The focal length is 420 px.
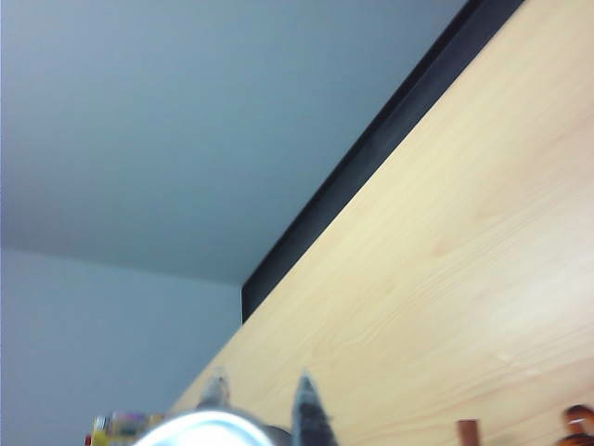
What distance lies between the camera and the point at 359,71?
1638 millimetres

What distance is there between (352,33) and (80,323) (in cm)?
193.4

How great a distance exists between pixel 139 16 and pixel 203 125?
478 mm

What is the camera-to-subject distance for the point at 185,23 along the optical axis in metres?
1.389

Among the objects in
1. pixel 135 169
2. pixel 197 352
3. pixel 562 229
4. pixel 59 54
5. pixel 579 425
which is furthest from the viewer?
pixel 197 352

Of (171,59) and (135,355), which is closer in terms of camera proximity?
(171,59)

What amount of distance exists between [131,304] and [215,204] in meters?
0.820

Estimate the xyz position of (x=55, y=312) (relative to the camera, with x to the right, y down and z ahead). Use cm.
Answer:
(-127.2, 46.8, 218.4)

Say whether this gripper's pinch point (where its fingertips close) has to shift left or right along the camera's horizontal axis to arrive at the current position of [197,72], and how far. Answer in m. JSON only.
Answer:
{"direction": "left", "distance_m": 0.373}

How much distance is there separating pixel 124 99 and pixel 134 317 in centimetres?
131.2

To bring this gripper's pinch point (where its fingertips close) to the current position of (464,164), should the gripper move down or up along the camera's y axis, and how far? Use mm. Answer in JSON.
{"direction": "up", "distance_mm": 105}

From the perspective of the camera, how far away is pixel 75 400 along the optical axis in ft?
6.571

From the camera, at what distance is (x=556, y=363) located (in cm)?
36.4

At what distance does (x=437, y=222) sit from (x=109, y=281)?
2334 millimetres

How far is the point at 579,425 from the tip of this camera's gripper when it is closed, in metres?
0.296

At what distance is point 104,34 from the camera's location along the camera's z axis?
139.0 cm

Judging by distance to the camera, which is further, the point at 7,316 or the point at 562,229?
the point at 7,316

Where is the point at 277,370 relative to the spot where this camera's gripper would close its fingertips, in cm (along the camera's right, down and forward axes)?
(-3.8, 24.6, 71.0)

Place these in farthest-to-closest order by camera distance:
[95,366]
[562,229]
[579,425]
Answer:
[95,366]
[562,229]
[579,425]

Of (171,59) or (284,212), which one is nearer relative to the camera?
(171,59)

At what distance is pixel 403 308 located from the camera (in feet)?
1.789

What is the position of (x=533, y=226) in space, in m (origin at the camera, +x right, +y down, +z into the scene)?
(0.224, 0.004, 0.412)

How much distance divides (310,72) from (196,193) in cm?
84.4

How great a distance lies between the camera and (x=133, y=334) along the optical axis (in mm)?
2341

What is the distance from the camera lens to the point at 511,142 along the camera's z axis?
0.456m

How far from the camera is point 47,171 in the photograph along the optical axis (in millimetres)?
1842

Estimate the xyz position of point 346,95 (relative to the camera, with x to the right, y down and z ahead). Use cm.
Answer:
(18.0, -51.4, 171.8)
